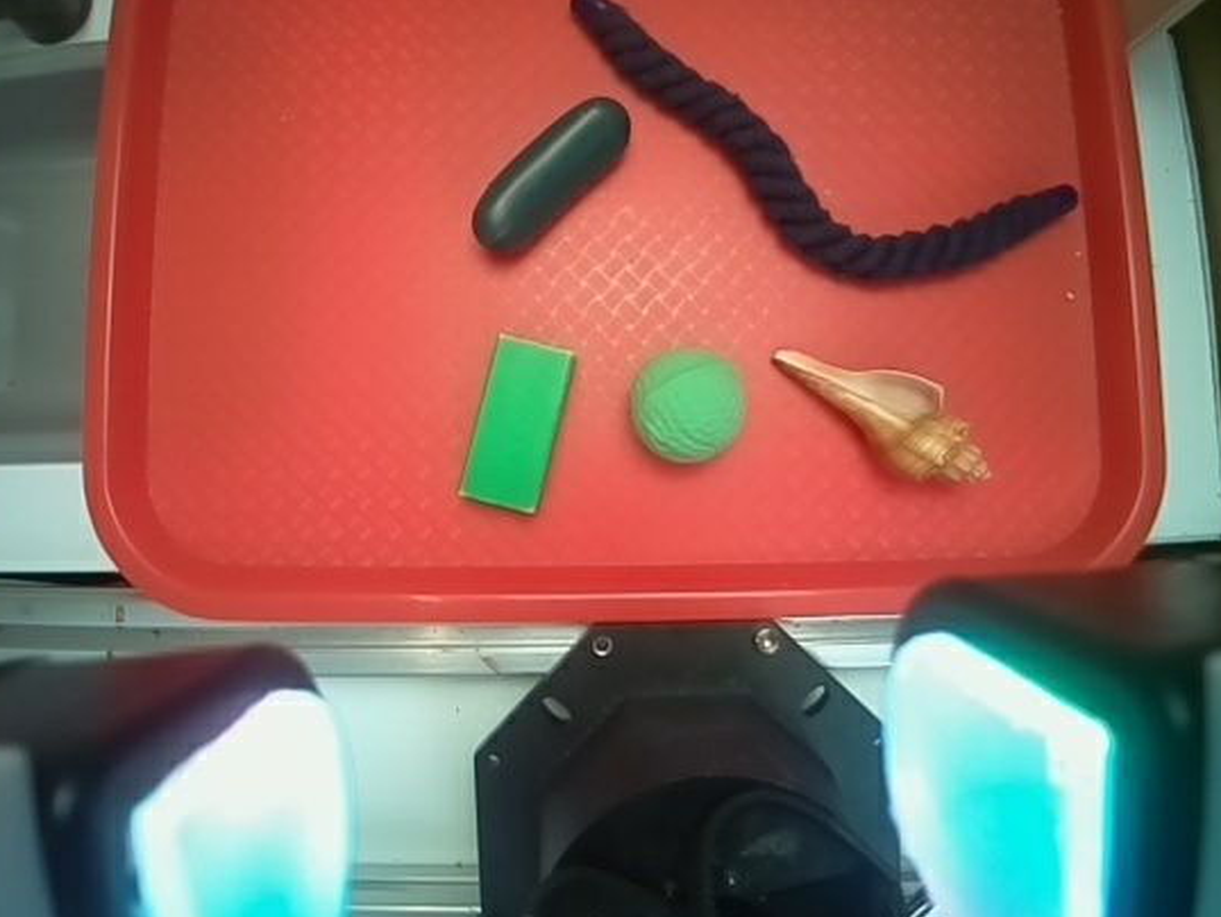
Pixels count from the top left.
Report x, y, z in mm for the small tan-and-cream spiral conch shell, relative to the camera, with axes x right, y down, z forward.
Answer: 96, -3, 271
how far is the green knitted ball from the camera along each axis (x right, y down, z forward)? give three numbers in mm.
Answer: 21, -6, 254
